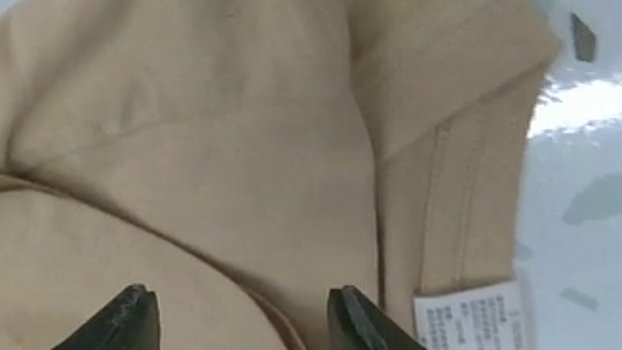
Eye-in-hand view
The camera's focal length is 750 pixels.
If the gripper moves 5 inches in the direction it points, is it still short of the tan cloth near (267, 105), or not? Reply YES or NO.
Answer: NO
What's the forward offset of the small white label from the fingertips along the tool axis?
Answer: ~1.2 inches
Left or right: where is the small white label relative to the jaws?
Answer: right
